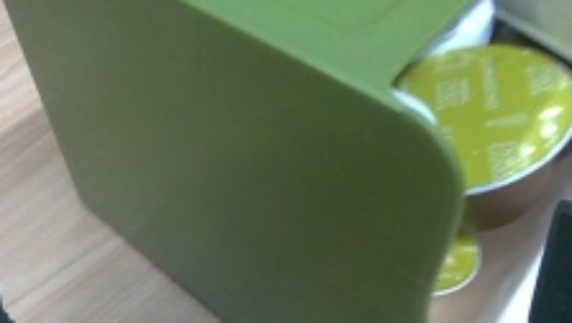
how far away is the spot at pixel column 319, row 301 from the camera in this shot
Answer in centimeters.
Looks like 13.7 centimeters.
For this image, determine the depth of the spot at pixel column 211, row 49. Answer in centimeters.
I'd estimate 10.6 centimeters.
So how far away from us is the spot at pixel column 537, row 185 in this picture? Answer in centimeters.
The spot at pixel column 537, row 185 sits about 14.6 centimeters away.
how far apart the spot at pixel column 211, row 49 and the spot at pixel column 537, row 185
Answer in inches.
Just about 3.5 inches.
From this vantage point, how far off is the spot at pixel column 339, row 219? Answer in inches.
Looks like 4.4 inches.
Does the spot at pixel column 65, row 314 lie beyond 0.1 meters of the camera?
yes
